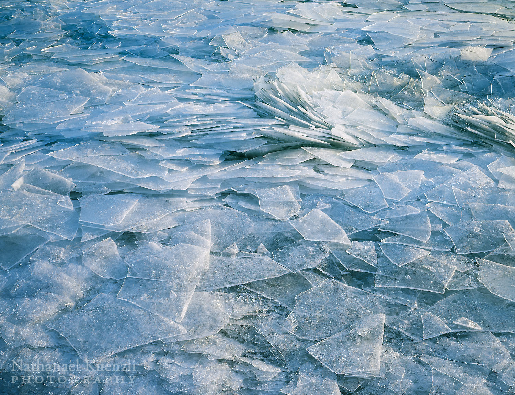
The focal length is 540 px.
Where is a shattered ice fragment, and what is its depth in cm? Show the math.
Position in the image: (111, 327)
Edge pixels: (47, 325), (182, 326)
Size in pixels = sqrt((182 - 47)^2 + (326 - 325)^2) = 135 px
Real size ≈ 45.0 cm
Distance from the camera = focal length * real size / size in pixels = 540 * 45.0 / 135 = 180.0 cm
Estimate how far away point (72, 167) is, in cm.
239.5
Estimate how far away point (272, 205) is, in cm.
218.3
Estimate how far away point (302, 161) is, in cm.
232.9
